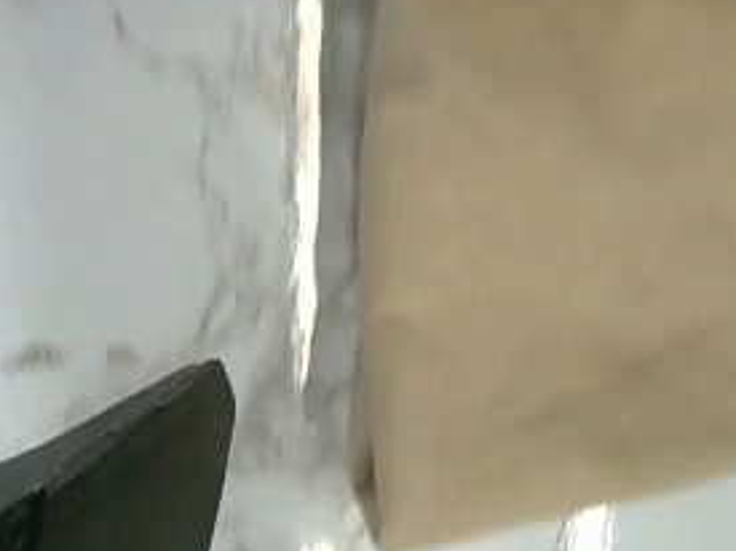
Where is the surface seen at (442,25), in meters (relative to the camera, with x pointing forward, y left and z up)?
(0.248, -0.018, 0.059)

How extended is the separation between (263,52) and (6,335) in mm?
92

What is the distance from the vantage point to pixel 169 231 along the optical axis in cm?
26.8

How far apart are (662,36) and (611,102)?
0.022 m

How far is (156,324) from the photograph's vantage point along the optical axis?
0.278m

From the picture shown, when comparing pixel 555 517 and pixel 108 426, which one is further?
pixel 555 517

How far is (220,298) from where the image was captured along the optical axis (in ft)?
0.921

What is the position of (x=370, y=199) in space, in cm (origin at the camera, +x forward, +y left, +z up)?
(26.5, -0.1, 1.9)

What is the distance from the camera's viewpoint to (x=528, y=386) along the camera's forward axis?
304 mm

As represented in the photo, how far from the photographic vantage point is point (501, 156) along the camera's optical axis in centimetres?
26.9

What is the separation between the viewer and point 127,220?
264 mm

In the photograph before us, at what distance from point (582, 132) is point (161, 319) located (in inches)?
4.68

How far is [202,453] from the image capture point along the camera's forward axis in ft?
0.458

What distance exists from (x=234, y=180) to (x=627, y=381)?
0.137 meters

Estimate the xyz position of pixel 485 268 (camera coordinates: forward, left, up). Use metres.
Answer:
(0.284, -0.032, 0.002)

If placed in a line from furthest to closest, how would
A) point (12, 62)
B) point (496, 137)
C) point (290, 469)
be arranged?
point (290, 469) > point (496, 137) > point (12, 62)

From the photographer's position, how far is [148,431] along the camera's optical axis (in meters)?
0.120

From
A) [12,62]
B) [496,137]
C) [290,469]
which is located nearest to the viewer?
[12,62]

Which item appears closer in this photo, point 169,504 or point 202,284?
point 169,504

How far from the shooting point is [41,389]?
27.5 centimetres

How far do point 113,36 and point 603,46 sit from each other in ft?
0.386

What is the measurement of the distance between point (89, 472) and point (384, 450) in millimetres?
194
